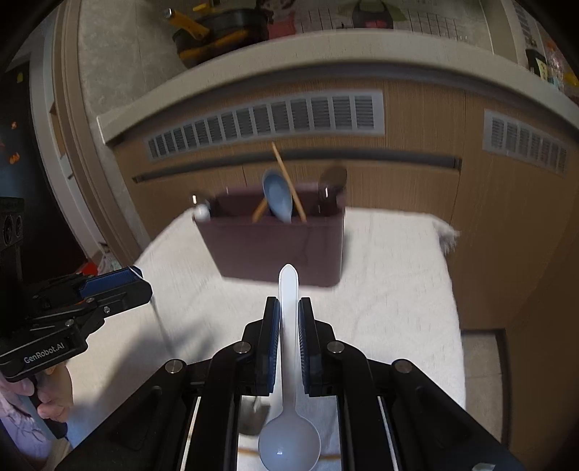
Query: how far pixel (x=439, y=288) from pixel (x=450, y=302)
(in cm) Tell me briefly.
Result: It's about 2.6 cm.
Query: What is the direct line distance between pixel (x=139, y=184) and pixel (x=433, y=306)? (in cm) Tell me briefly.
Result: 80.6 cm
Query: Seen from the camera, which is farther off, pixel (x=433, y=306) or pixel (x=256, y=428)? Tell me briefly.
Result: Pixel (x=433, y=306) is further.
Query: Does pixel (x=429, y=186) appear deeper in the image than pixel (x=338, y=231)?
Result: Yep
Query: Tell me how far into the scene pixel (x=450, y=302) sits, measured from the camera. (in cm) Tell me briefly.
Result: That's 22.1 cm.
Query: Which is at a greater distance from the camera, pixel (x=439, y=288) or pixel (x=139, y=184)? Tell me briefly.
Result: Pixel (x=139, y=184) is the more distant one.
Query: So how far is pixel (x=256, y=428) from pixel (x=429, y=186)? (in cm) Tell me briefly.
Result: Somewhere around 44.6 cm.
